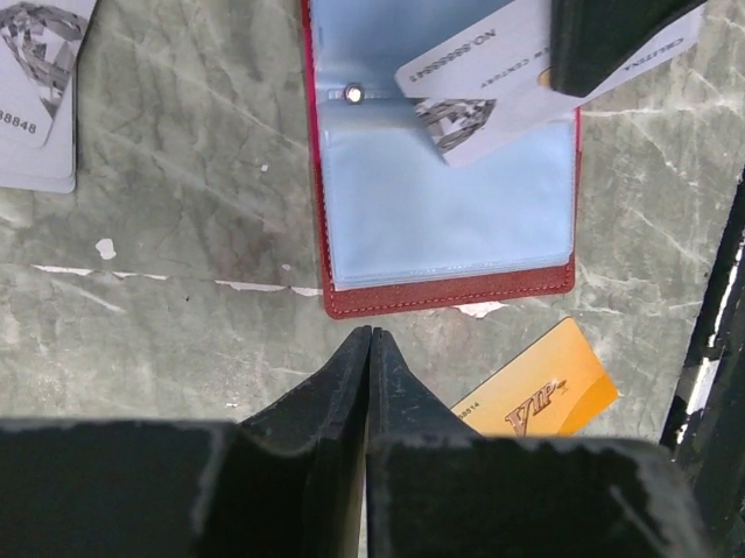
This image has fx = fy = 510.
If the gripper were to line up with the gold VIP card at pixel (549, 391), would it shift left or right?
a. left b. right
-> b.
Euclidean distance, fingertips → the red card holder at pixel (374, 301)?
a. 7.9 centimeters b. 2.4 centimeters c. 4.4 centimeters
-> c.
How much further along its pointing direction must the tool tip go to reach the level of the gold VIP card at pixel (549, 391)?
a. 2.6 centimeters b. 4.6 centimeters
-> a.
